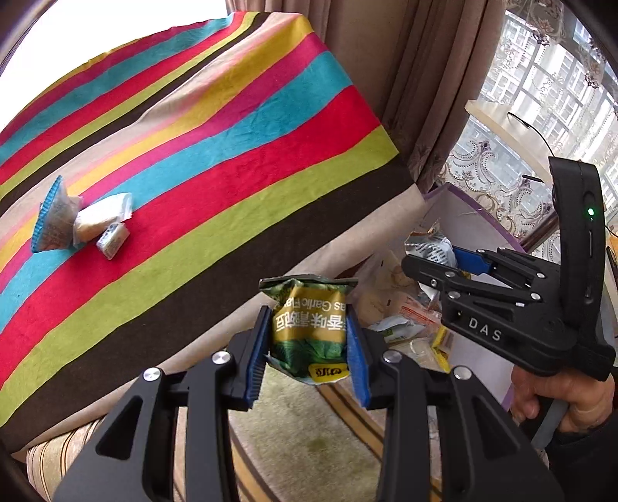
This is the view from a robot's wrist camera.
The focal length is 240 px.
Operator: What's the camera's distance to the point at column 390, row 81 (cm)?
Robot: 65.3
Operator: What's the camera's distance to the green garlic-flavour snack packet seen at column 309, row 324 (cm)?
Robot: 10.3
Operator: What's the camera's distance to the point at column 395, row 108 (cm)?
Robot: 72.5
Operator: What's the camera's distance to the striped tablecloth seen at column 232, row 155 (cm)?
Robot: 25.6
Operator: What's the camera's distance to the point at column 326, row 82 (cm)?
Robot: 25.6
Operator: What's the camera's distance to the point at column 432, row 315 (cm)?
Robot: 28.4
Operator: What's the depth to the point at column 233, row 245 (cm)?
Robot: 19.5
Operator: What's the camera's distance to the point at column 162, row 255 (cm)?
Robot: 18.1
